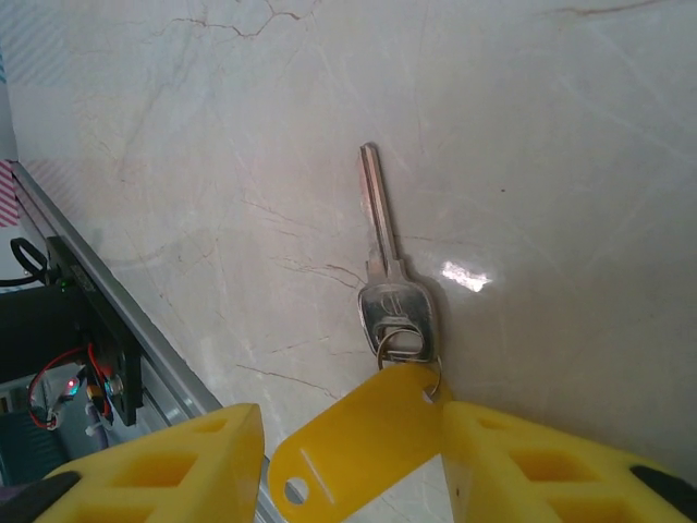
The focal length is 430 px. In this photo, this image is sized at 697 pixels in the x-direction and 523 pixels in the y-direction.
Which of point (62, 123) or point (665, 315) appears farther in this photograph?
point (62, 123)

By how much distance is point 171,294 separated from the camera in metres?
0.21

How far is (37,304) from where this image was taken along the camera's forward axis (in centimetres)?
29.3

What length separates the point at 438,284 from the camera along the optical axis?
0.307 ft

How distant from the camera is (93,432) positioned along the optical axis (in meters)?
0.35

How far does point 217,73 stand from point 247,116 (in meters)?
0.02

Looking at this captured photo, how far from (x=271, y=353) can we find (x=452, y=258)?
83mm

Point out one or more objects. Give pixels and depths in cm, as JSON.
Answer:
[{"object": "yellow tag", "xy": [365, 437], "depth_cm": 9.0}, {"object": "pale marbled worktop", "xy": [566, 131], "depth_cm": 7.0}, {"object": "aluminium rail", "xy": [155, 342], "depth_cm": 23.4}]

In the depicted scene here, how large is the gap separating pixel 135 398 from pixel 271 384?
6.72 inches

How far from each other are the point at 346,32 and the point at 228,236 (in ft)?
0.28

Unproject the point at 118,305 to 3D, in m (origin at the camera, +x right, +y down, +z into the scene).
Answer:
(-0.145, 0.027, 0.274)

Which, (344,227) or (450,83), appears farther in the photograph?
(344,227)

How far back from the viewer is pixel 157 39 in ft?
0.56

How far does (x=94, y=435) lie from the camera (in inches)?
14.02

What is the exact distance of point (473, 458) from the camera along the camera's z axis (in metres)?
0.07

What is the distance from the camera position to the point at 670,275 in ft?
0.21

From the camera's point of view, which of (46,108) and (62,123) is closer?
(62,123)

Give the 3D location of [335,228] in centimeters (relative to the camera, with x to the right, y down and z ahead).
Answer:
(-0.2, -0.9, 11.4)
